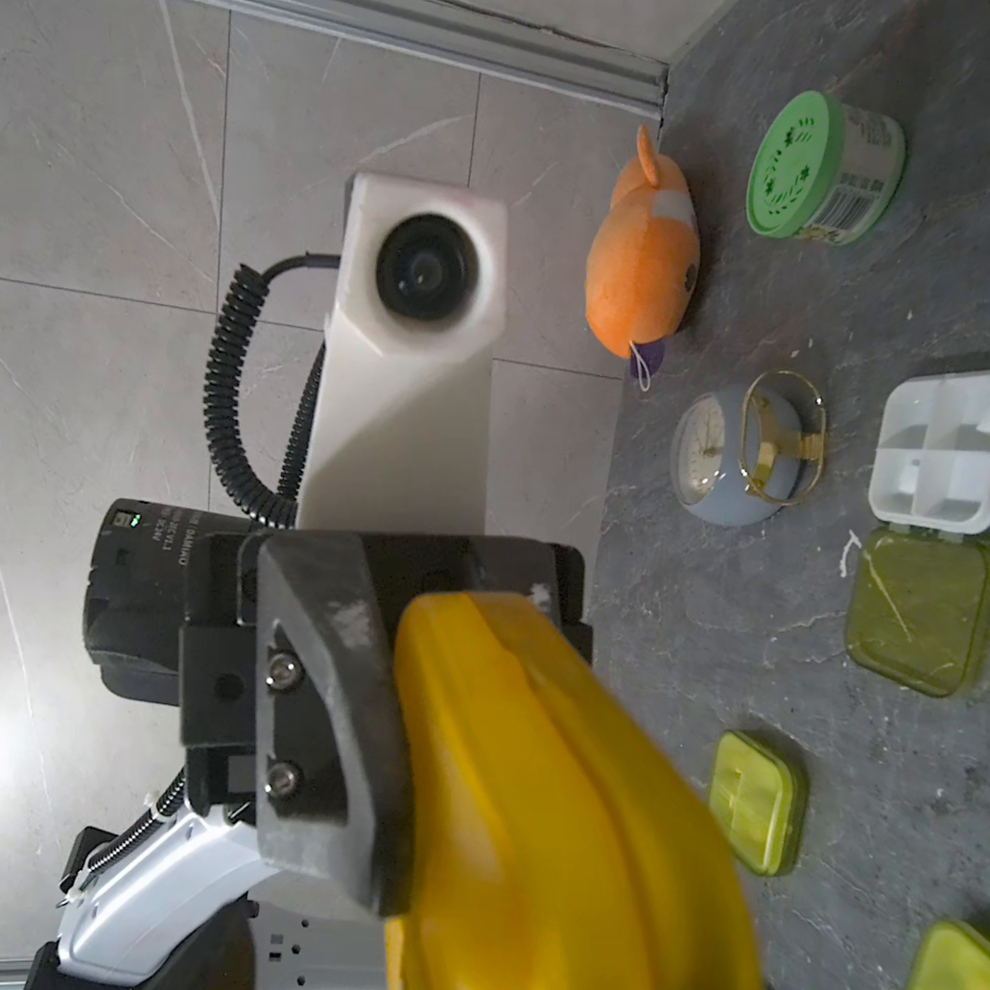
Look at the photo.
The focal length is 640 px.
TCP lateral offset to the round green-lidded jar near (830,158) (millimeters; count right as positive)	190
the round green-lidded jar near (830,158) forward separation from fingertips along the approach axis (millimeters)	336
